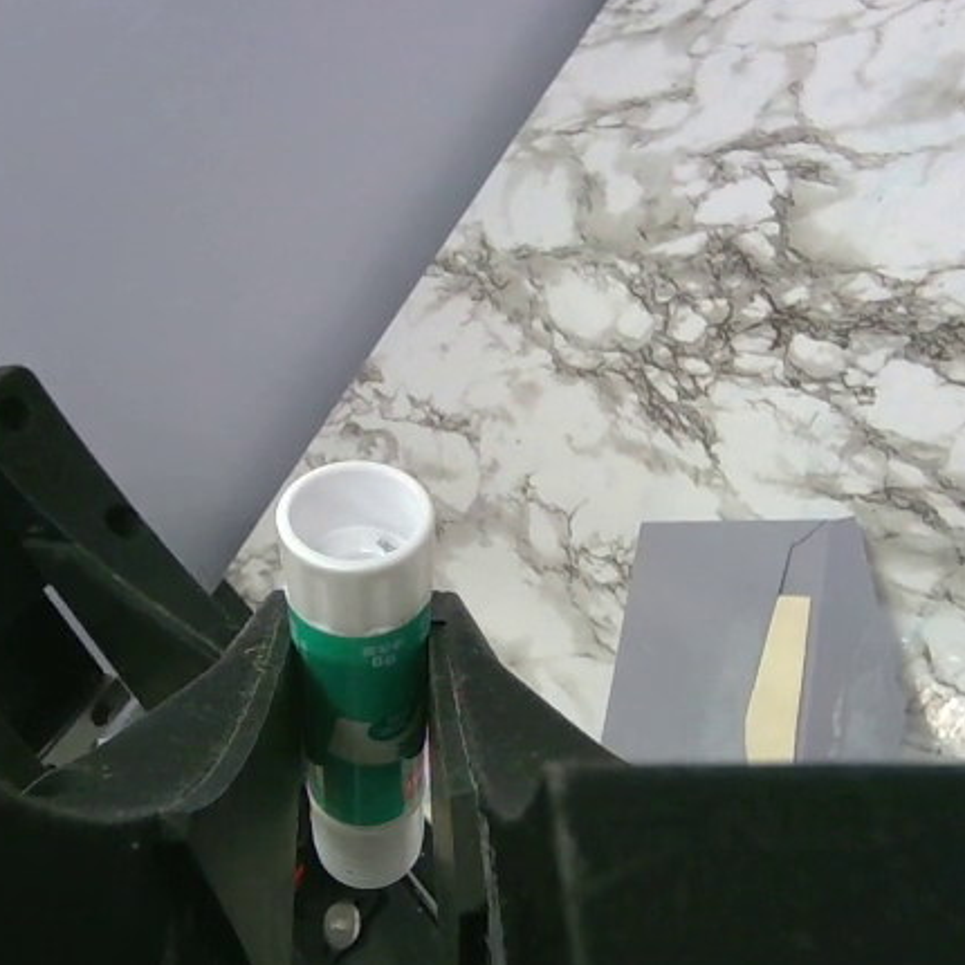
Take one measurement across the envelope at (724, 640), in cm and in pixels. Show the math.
True size ≈ 14.6 cm
Opposite edges: (620, 640), (896, 640)
Size in the image = 896 − 620 = 276 px
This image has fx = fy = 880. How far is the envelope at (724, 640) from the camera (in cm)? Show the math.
Depth = focal length × true size ÷ size in the image = 880 × 14.6 ÷ 276 = 46.6 cm
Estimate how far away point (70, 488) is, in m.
0.190
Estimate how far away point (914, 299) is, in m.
0.488
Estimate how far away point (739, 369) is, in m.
0.544
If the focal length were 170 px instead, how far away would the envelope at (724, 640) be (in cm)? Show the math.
Depth = focal length × true size ÷ size in the image = 170 × 14.6 ÷ 276 = 9.0 cm
